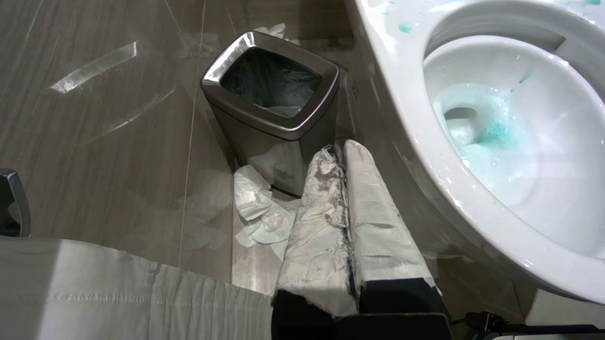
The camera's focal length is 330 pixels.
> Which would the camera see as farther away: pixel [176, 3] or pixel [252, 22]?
pixel [252, 22]
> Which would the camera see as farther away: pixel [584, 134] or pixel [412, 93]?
pixel [584, 134]
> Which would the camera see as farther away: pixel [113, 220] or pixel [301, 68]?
pixel [301, 68]
